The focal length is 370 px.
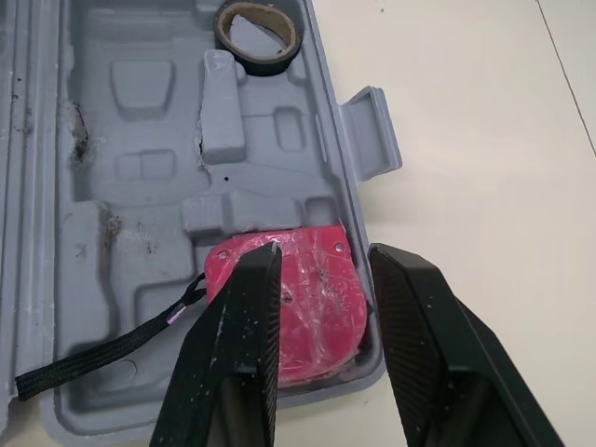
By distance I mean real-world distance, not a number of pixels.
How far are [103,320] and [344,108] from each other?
13.2 cm

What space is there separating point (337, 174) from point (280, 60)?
6.5cm

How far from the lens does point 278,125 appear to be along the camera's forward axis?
176 mm

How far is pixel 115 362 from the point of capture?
13.3 cm

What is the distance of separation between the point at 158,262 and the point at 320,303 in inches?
2.67

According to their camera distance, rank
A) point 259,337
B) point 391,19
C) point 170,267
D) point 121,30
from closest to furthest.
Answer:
1. point 259,337
2. point 170,267
3. point 121,30
4. point 391,19

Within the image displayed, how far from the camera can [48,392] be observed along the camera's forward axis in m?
0.116

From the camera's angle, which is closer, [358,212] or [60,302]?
[60,302]

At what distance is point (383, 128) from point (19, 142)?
0.467 ft

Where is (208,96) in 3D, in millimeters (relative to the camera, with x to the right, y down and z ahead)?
(-41, -59, 163)

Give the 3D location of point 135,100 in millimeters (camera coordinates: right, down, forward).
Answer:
(-74, -58, 164)

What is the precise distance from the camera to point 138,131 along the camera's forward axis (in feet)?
0.530

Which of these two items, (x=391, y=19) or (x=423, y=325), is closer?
(x=423, y=325)

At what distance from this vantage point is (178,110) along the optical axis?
169 millimetres

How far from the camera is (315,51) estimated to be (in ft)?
0.595

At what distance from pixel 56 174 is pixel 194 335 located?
115 mm

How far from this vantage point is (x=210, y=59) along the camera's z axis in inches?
6.62

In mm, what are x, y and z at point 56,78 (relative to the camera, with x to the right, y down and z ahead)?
(-101, -63, 150)

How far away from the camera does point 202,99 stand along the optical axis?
162 mm

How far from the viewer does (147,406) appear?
0.122m

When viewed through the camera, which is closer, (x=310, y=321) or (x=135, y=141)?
(x=310, y=321)

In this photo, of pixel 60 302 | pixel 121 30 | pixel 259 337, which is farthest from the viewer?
pixel 121 30

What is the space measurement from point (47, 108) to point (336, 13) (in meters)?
0.161
